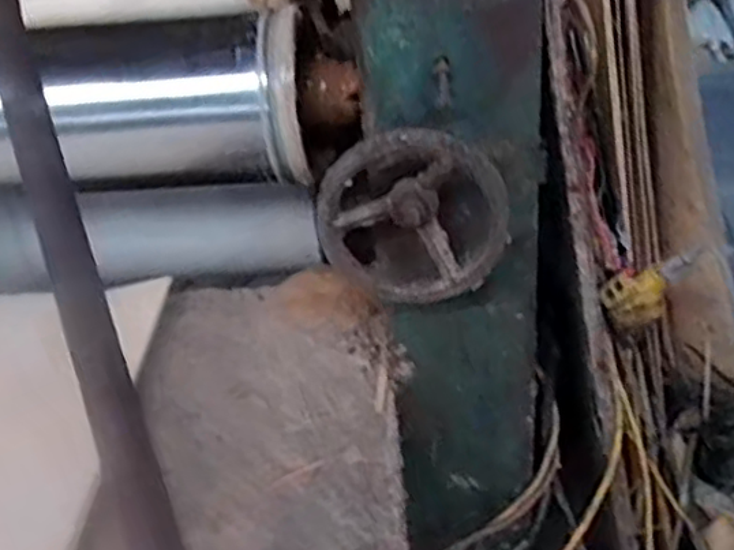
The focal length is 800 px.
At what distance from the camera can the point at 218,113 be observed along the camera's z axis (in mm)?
910

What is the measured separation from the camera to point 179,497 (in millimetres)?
724

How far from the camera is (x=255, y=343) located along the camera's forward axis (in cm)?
92.0

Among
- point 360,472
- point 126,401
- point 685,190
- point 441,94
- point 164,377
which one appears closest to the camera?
point 126,401

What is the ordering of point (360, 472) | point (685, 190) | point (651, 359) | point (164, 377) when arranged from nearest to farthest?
point (360, 472) → point (164, 377) → point (685, 190) → point (651, 359)

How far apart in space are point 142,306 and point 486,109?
19.16 inches

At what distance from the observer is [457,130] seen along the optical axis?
700mm

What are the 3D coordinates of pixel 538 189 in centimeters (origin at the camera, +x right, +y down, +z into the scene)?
(15.8, -8.0, 73.2)

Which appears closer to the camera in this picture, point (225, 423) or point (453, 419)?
point (225, 423)

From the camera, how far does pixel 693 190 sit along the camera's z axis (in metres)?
1.033

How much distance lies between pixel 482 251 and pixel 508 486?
0.378 meters

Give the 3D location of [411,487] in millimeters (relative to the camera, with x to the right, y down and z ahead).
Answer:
(56, 268, 1005)

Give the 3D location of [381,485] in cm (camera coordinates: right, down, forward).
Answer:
(1.3, 19.5, 74.1)

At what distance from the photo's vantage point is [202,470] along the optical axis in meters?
0.754

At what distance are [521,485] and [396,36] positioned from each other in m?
0.561

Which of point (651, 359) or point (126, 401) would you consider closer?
point (126, 401)

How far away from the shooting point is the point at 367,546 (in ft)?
2.260

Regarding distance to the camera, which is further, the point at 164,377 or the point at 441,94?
the point at 164,377

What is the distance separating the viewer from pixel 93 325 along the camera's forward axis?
1.385ft

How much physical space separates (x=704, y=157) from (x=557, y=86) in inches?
16.86

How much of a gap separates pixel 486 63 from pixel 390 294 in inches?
8.66

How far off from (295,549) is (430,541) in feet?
1.206

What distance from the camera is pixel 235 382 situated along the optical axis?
0.867 metres
